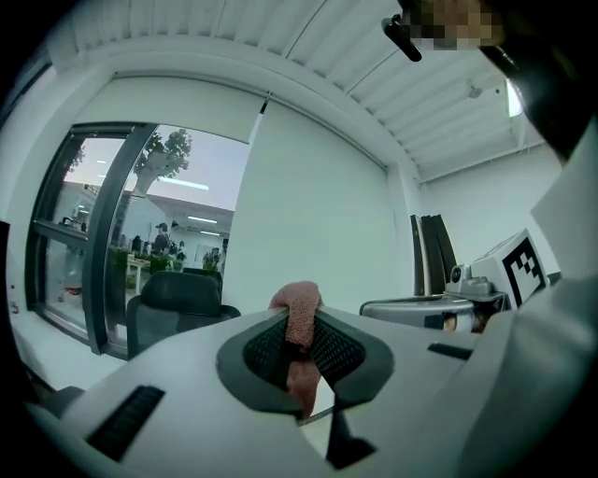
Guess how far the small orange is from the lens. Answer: Not in frame.
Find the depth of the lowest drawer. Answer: Not visible.
